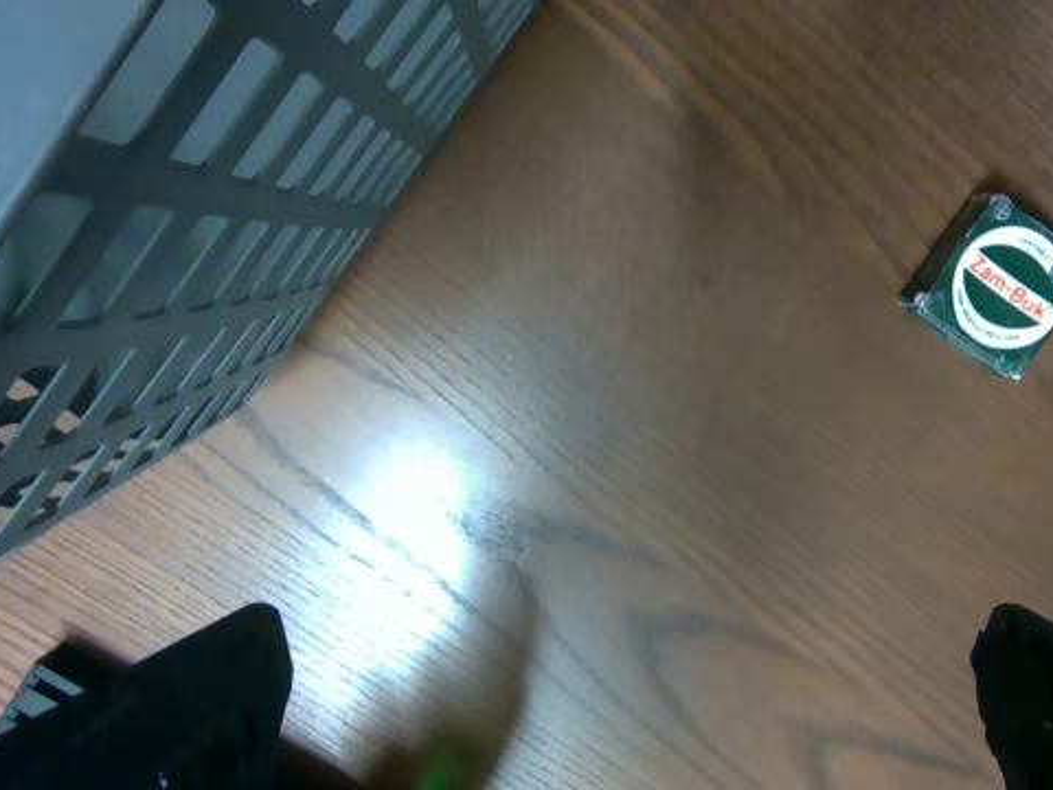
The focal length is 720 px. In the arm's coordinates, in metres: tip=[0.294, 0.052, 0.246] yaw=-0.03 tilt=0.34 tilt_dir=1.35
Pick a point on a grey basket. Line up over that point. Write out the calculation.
Grey basket: pixel (161, 194)
Where the gripper would land: (588, 400)
Error right in the picture ≈ -0.084 m
Error up in the picture ≈ 0.067 m
Picture right, in the arm's axes = (cos(yaw), sin(yaw)) = (cos(-0.03), sin(-0.03)) = (1.000, -0.030)
Picture up, in the arm's axes = (-sin(yaw), cos(yaw)) = (0.030, 1.000)
Move = error right × picture right + error up × picture up = -0.084 × (1.000, -0.030) + 0.067 × (0.030, 1.000) = (-0.082, 0.070) m
Target = tip + move = (0.294, 0.052) + (-0.082, 0.070) = (0.212, 0.122) m
Distance to move = √((-0.082)² + 0.070²) = 0.108 m
Lined up before the move (within 0.02 m)? 0.108 ≥ 0.02, so no
